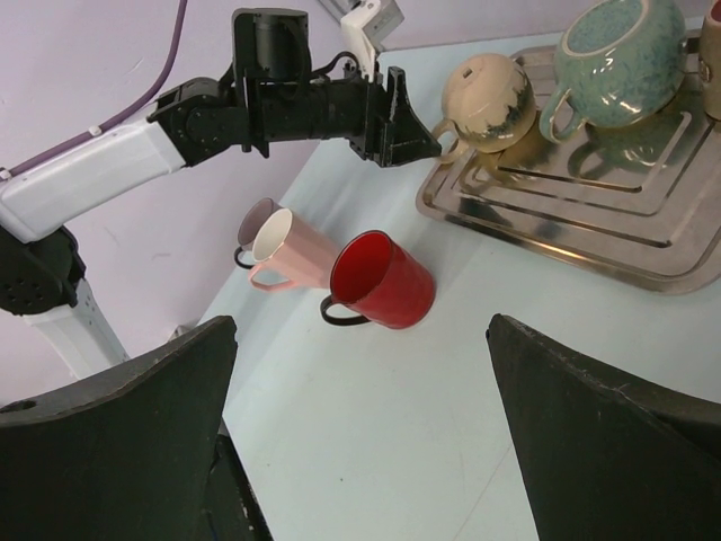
Considering the red mug @ (x=401, y=282) and the tan mug @ (x=487, y=102), the object closer to the gripper's fingertips is the red mug.
From the camera's view, the tray @ (x=620, y=203) is located, with respect to the hand, on the right.
The vertical direction in the picture that takes the tray @ (x=620, y=203) to the tan mug @ (x=487, y=102) is up.
